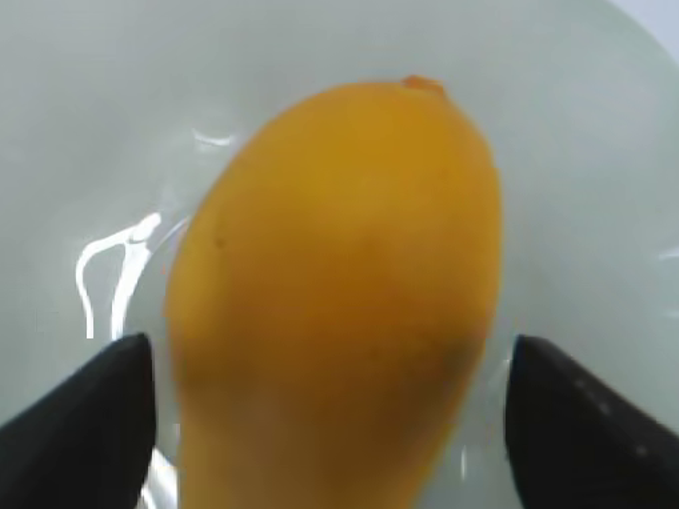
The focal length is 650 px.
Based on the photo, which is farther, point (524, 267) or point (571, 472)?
point (524, 267)

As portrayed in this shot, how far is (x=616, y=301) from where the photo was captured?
6.86 inches

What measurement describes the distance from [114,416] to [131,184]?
0.283 ft

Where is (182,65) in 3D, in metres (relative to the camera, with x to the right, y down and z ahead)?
(-0.038, -0.046, 0.156)

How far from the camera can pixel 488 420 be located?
18.5cm

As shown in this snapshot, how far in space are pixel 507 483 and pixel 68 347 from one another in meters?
0.121

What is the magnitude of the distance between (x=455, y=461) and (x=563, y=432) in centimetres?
9.0

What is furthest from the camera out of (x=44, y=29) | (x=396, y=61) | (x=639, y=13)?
(x=639, y=13)

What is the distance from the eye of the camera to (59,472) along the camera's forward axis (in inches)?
3.25

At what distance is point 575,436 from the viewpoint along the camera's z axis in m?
0.095

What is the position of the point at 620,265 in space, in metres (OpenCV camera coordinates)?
(0.073, 0.003, 0.174)

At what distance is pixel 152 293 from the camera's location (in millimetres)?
173

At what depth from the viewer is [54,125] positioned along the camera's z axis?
149 millimetres

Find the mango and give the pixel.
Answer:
(335,313)

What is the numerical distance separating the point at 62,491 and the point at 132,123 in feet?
0.338

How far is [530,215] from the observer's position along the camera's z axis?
17.5 centimetres

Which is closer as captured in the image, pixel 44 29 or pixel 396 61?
pixel 44 29

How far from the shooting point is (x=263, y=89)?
0.163 meters
